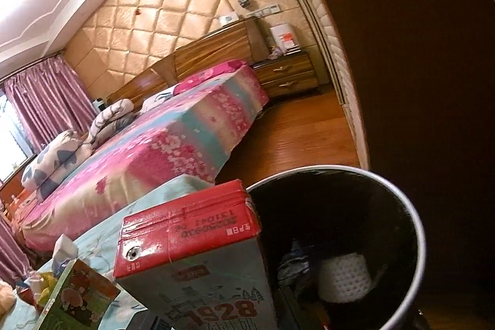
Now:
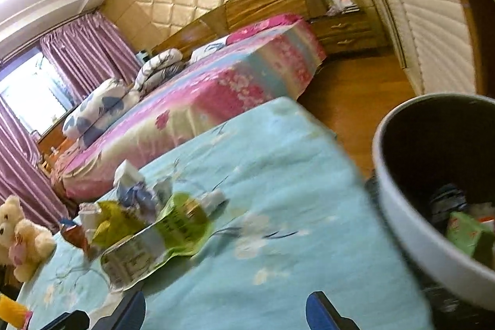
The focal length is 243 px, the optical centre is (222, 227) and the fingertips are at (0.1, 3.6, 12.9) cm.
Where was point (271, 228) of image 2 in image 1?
[135, 302]
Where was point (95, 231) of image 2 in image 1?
[40, 295]
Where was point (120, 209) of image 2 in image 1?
[55, 280]
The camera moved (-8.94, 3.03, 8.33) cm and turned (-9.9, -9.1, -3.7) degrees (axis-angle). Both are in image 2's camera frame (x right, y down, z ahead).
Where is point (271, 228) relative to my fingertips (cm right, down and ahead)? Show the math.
Same point in image 1: (135, 302)
Lens distortion: too large to triangulate
Depth by eye ≈ 17.0 cm
Right of the camera = (x − centre x) × depth ÷ focal length = (271 − 222) × 17.0 ÷ 243 = 3.4 cm
Down from the camera = (y − centre y) × depth ÷ focal length = (228 − 227) × 17.0 ÷ 243 = 0.1 cm
Offset = (right, down, depth) − fingertips = (3.4, 0.1, 17.0) − (0.1, 3.6, 12.9) = (3.3, -3.5, 4.1) cm
Between the fingers? no
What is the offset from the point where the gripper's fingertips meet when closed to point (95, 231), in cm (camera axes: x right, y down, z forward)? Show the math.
Same point in image 1: (40, 295)
Lens distortion: too large to triangulate
Depth by eye ≈ 26.1 cm
Right of the camera ≈ -15.2 cm
Down from the camera ≈ 0.4 cm
Offset = (right, down, depth) − fingertips = (-15.2, 0.4, 26.1) − (0.1, 3.6, 12.9) = (-15.3, -3.2, 13.2) cm
Between the fingers? no
